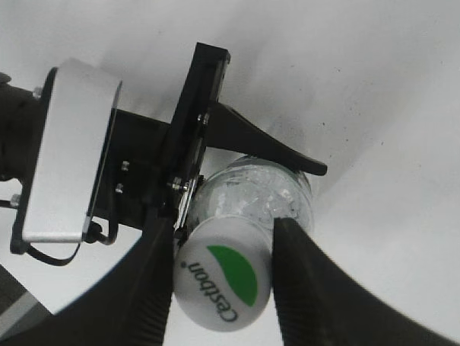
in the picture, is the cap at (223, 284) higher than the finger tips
No.

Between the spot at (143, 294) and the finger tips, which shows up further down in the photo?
The spot at (143, 294) is further down in the photo.

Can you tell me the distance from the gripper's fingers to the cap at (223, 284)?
The gap is 0.7 inches.

